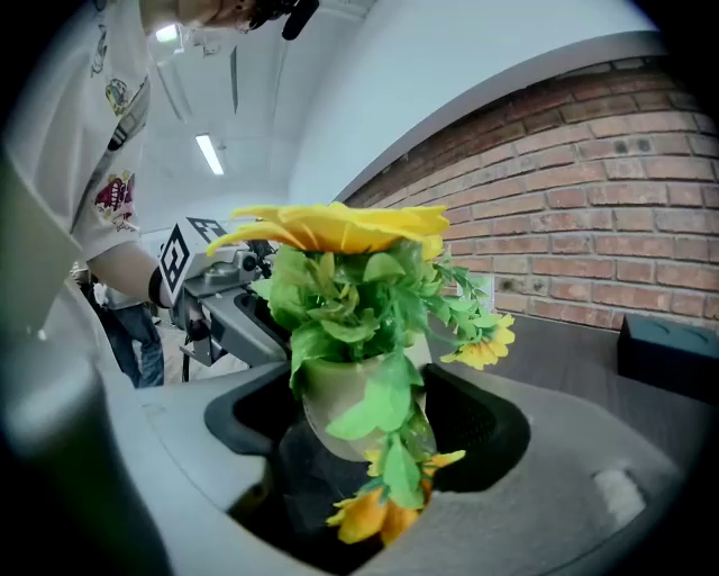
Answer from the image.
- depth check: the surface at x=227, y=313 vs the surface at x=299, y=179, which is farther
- That would be the surface at x=299, y=179.
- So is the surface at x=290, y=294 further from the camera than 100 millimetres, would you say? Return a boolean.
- false
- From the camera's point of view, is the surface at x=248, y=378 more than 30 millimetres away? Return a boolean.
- true
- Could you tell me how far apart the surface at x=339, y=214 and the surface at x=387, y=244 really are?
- My estimate is 24 millimetres.
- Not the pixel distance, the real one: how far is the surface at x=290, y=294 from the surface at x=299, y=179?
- Around 2707 millimetres, point to point.
